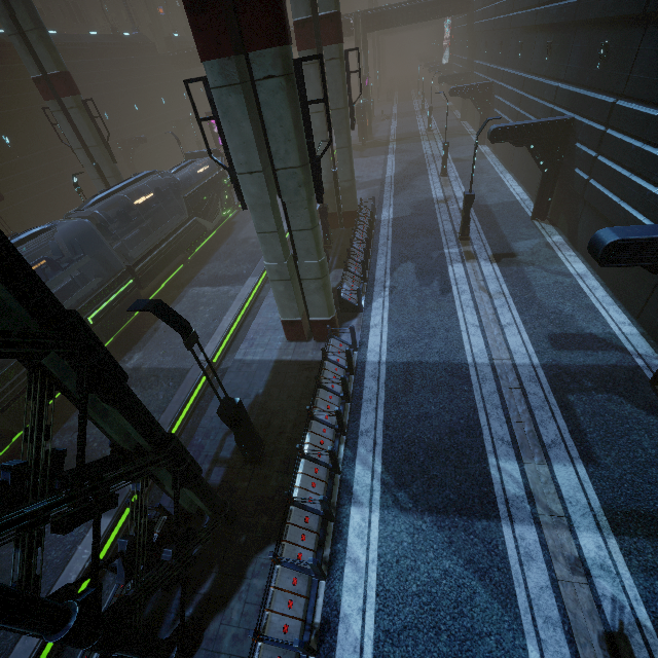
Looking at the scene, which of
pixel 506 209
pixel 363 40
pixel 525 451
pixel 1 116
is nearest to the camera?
pixel 525 451

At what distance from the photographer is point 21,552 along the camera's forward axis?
4.77 m

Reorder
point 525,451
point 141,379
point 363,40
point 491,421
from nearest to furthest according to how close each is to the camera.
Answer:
1. point 525,451
2. point 491,421
3. point 141,379
4. point 363,40

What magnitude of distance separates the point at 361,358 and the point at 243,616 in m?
7.92

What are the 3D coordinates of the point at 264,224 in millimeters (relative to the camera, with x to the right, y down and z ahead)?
(-2034, -3303, 10414)

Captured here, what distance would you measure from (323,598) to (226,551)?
2.59 m

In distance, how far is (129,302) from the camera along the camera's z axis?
16.8 m

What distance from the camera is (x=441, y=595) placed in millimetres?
6801

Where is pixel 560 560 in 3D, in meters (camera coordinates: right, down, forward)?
(4.89, 4.89, 6.93)

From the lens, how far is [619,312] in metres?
12.2

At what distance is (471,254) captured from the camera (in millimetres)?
16766

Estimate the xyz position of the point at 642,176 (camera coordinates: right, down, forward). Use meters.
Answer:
(10.83, -5.28, 11.38)

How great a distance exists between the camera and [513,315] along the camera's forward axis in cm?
1291

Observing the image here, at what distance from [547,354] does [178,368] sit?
48.7 ft

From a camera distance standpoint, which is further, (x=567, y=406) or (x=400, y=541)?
(x=567, y=406)

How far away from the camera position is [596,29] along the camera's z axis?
14.0 metres

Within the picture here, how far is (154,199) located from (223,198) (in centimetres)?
574

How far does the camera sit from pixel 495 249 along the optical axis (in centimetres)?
1684

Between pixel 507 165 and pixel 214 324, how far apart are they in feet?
82.4

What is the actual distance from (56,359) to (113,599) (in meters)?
5.96

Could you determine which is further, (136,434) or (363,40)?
(363,40)

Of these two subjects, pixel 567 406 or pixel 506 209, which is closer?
pixel 567 406

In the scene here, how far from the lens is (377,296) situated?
49.8 feet
